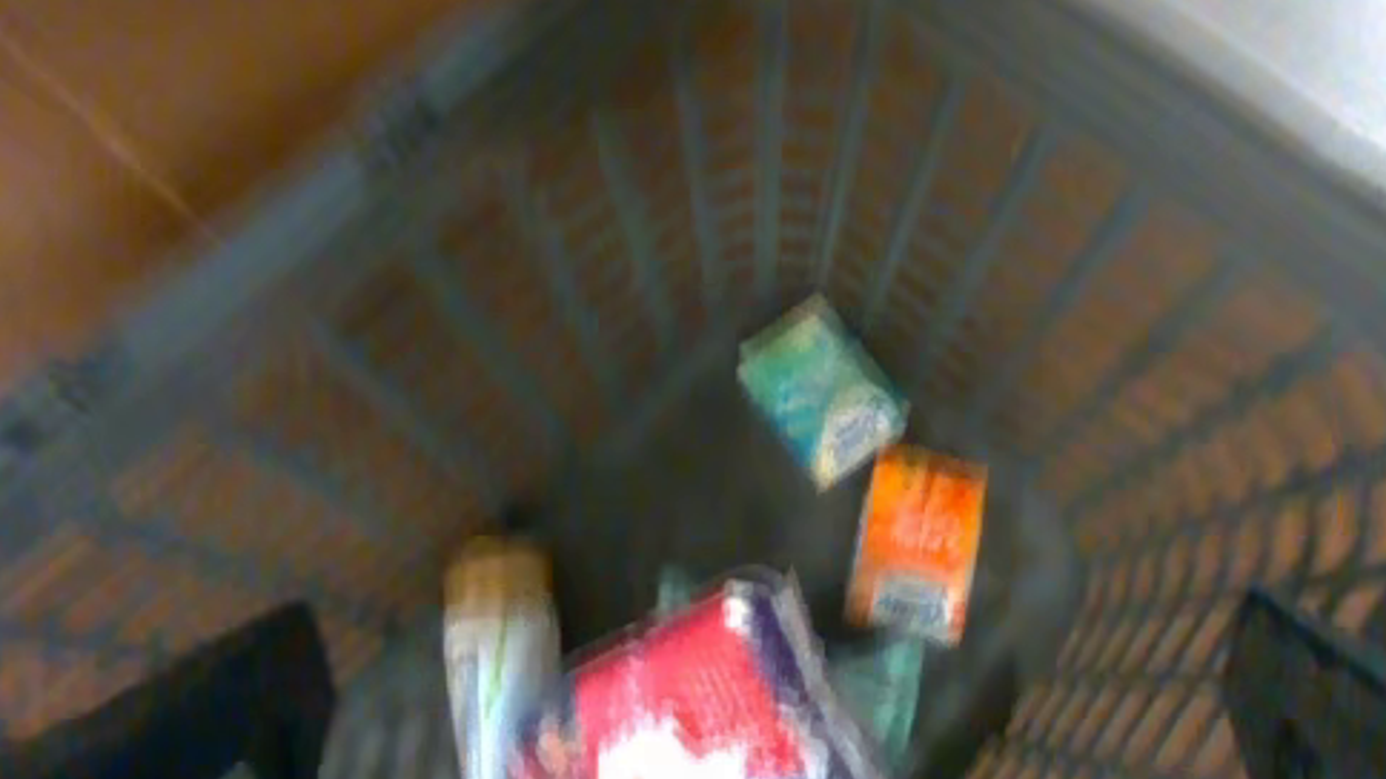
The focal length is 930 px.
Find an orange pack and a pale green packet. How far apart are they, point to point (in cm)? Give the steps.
Orange pack: pixel (926, 505), depth ≈ 43.8 cm
Pale green packet: pixel (811, 376), depth ≈ 45.4 cm
Gap across the image ≈ 8.0 cm
Depth gap = 45.4 - 43.8 = 1.6 cm
Total distance = √(gap across the image² + depth gap²) = √(8.0² + 1.6²) = 8.2 cm
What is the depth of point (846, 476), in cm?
46.2
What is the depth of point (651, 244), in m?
0.382
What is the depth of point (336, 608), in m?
0.367
